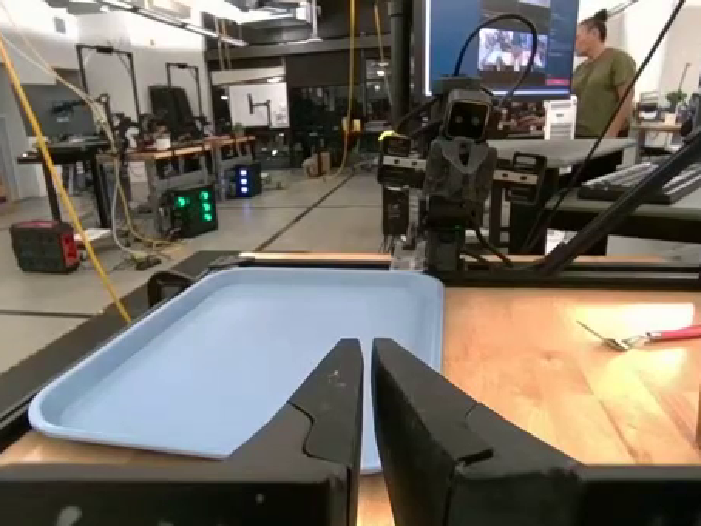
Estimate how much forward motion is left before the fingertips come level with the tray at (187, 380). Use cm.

About 35.0 centimetres along the axis.

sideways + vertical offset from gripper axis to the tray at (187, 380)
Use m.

You'd move 0.148 metres left and 0.213 metres down.

